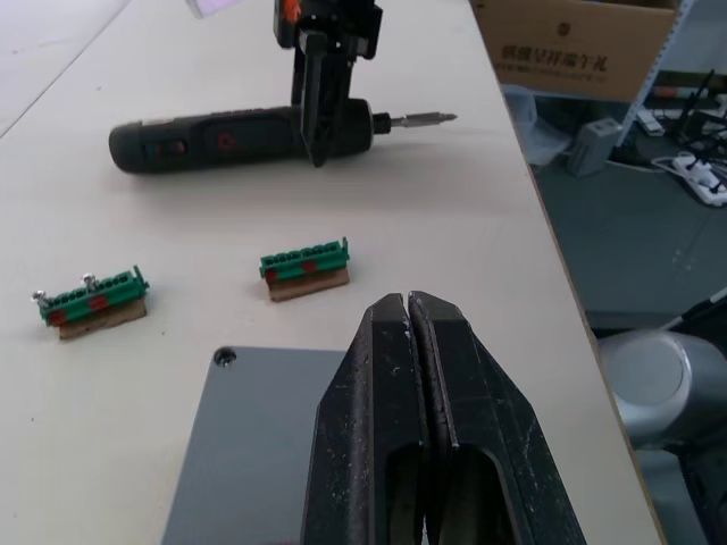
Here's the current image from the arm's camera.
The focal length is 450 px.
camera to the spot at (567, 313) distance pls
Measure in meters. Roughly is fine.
0.24 m.

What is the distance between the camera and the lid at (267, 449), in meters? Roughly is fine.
0.13 m.

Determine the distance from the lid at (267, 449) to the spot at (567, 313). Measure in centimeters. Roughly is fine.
18 cm.

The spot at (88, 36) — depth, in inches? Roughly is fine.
18 in.

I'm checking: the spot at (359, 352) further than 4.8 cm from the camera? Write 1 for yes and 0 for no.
1

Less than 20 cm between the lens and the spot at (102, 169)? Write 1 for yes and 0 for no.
0

